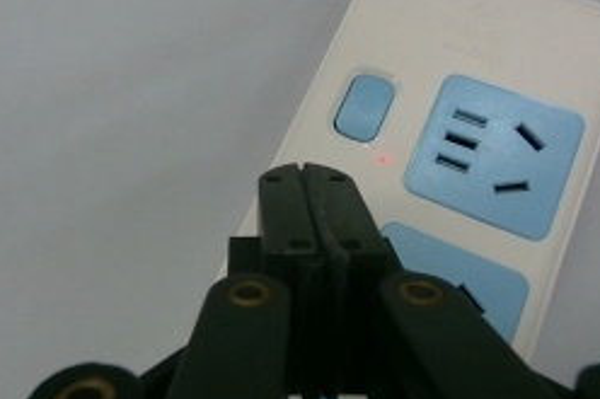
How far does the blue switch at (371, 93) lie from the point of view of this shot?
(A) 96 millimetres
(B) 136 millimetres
(B)
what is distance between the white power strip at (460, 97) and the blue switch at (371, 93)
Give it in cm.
2.2 centimetres
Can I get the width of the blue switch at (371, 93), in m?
0.011 metres
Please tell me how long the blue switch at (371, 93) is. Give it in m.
0.018 metres
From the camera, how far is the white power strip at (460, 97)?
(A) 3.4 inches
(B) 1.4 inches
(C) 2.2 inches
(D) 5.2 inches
(D)
